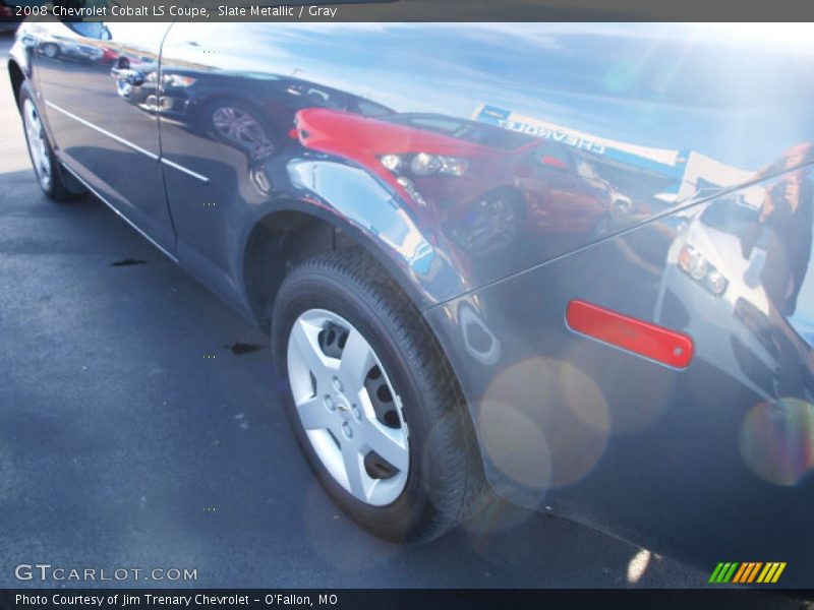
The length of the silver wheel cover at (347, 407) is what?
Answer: About 43 centimeters
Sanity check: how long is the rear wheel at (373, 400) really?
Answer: About 59 centimeters
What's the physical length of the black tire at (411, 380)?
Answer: About 56 centimeters
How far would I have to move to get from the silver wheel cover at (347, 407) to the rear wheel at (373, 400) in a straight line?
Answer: About 8 centimeters
